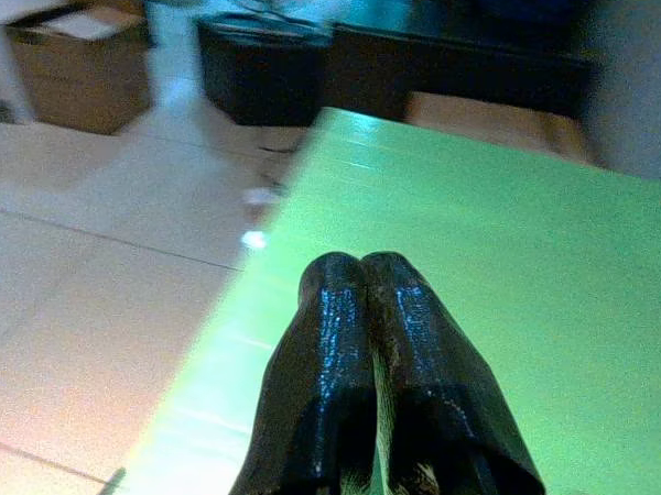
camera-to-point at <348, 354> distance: 66 mm
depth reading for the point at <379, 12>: 912 mm
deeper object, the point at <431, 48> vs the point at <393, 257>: The point at <431, 48>
